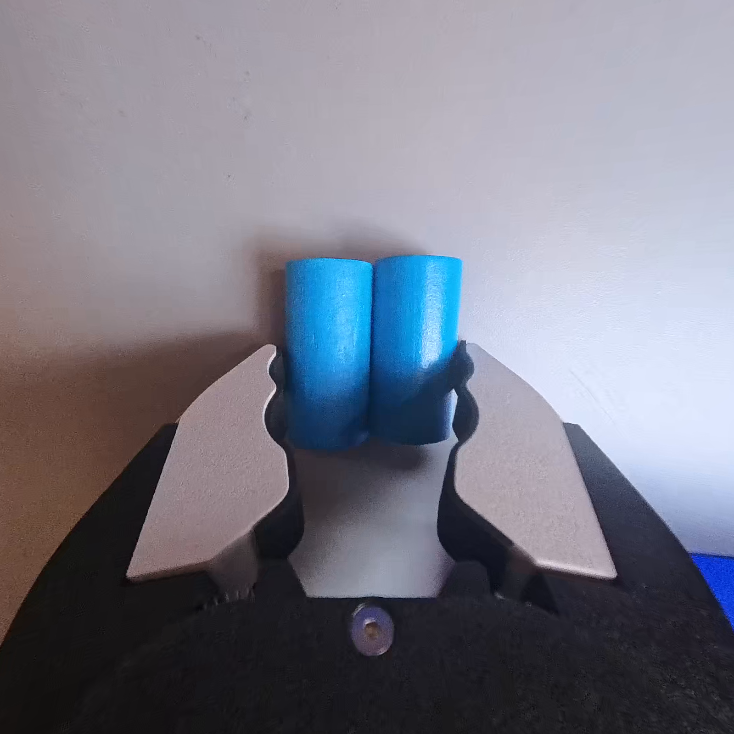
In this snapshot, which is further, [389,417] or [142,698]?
[389,417]

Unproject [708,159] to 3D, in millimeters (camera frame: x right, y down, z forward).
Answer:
(123, -75, 132)

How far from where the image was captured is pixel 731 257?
13.7 cm

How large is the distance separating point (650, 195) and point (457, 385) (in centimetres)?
10.1

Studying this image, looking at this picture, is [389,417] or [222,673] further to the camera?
[389,417]

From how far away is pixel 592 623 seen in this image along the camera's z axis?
0.053 m

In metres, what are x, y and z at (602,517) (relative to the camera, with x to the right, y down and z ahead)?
(0.044, 0.028, 0.067)

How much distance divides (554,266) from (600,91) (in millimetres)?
60

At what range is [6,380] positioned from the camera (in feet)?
0.491

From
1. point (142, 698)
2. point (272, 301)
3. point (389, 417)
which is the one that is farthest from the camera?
point (272, 301)

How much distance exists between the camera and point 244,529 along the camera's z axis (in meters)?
0.066

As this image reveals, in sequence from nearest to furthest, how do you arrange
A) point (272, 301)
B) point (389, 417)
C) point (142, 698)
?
point (142, 698)
point (389, 417)
point (272, 301)

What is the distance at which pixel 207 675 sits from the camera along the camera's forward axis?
45 millimetres

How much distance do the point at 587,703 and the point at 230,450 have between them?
7.3cm

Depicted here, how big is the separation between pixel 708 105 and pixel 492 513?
0.541 ft

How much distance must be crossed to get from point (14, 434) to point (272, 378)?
0.125 meters

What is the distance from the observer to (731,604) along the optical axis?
12.1cm

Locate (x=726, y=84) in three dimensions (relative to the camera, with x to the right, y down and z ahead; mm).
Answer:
(125, -98, 128)

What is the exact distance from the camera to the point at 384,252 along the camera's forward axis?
140 millimetres

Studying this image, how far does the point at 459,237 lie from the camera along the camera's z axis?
0.138 meters

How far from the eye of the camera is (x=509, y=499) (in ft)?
0.233

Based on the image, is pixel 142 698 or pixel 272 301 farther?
pixel 272 301

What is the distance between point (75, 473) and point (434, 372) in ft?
0.507
